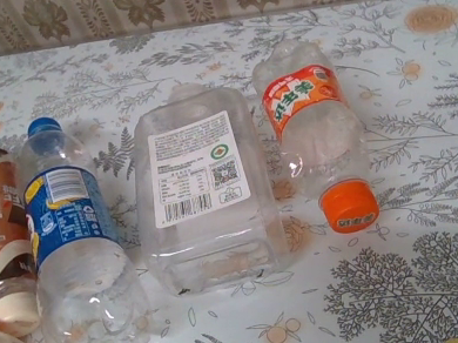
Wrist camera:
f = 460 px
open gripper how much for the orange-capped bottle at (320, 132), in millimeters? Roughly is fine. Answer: 51 mm
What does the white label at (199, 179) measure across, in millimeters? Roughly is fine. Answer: 58 mm
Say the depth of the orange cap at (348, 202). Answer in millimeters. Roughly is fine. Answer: 261 mm
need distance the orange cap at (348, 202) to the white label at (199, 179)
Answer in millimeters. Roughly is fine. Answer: 91 mm
